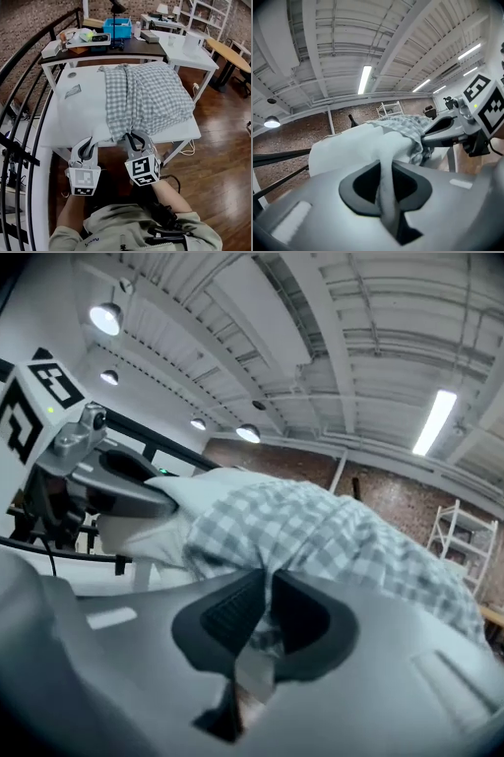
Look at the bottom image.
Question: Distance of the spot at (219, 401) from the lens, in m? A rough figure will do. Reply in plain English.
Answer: The camera is separated from the spot at (219, 401) by 4.05m.

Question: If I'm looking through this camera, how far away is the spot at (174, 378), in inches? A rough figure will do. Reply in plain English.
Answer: The depth of the spot at (174, 378) is 116in.

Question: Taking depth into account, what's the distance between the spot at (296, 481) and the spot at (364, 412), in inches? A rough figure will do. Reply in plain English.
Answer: Going straight from the spot at (296, 481) to the spot at (364, 412) covers 80in.

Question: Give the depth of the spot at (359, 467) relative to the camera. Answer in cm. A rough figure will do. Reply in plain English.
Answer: Seen from the camera, the spot at (359, 467) lies at a depth of 256cm.

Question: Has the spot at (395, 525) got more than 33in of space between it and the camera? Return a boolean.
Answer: true

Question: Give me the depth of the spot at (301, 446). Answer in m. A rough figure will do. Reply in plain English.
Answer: Measured from the camera, the spot at (301, 446) is 3.46m away.

